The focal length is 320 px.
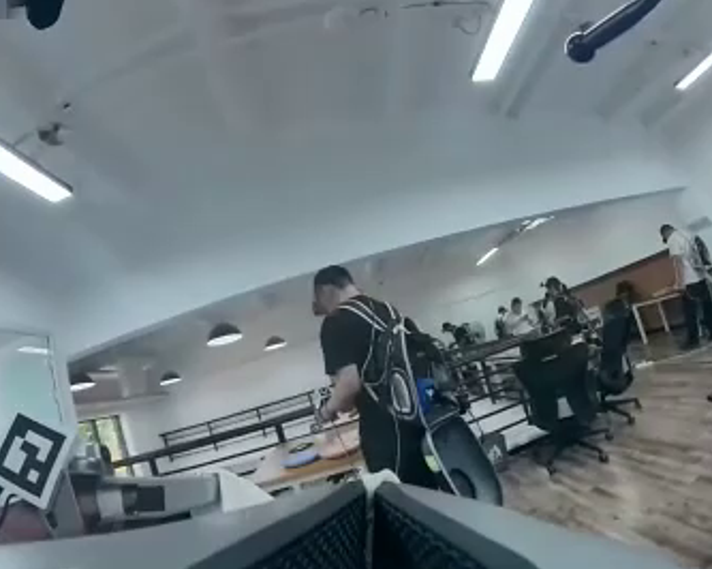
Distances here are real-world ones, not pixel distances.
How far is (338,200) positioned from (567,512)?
297.1cm

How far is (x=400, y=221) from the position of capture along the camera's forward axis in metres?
2.970

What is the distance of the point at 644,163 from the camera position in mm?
3175

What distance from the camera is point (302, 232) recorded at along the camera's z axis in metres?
2.933

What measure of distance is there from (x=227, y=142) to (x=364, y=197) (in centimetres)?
143.1

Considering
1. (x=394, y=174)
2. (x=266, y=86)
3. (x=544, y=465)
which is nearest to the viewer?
(x=544, y=465)

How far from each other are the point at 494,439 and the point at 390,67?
3291 millimetres

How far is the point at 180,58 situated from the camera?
6.726 ft

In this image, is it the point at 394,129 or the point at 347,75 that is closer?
the point at 347,75

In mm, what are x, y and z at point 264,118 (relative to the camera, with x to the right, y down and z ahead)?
(-852, -1537, 2837)

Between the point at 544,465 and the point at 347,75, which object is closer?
the point at 544,465

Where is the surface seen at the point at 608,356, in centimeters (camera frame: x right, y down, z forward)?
(203.9, 53.3, 212.7)

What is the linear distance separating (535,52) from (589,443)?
3.402 m

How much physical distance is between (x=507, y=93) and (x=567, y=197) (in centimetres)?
127.8

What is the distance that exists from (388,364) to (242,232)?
7.351 ft

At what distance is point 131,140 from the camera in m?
2.518

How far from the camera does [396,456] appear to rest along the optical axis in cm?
112.0

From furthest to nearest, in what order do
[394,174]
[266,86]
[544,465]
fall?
[394,174], [266,86], [544,465]

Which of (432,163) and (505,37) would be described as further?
(432,163)

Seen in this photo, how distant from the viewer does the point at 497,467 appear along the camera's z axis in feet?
7.148

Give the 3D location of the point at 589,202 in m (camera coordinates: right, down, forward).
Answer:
(2.530, -0.975, 3.041)

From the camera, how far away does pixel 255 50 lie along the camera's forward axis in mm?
2197

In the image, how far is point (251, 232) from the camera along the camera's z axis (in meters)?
2.925
